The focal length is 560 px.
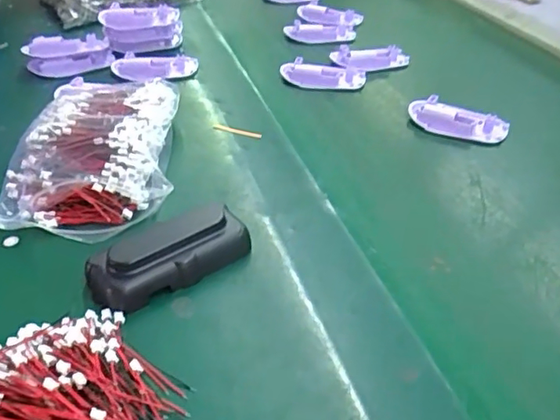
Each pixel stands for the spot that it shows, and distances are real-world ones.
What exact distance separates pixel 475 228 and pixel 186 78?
14.20 inches

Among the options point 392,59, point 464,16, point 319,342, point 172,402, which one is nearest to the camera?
point 172,402

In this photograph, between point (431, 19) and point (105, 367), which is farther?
point (431, 19)

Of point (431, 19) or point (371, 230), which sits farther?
point (431, 19)

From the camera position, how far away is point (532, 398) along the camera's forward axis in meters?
0.30

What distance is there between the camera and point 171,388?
305 mm

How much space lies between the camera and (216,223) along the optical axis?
37.9 cm

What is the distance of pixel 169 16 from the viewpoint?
673mm

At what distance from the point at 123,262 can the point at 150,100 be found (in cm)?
20.3

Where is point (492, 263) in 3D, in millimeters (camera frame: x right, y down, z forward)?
(148, 37, 388)

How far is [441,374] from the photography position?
30.9cm

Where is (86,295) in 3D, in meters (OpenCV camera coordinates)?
(-0.126, 0.056, 0.364)

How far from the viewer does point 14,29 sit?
2.879ft

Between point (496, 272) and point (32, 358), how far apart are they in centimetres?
29.8

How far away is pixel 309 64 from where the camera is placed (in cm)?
63.1

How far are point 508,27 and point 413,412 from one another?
629 millimetres

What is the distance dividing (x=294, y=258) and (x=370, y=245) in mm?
62

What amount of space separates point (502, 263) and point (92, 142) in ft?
1.07

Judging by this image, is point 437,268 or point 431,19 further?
point 431,19

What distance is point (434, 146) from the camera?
52.6cm

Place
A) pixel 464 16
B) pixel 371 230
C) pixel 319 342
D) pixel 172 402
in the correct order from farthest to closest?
pixel 464 16 > pixel 371 230 > pixel 319 342 > pixel 172 402

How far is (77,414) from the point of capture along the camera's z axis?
0.28 meters

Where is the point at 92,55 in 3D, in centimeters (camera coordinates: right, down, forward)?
(-21.8, -18.0, 64.7)
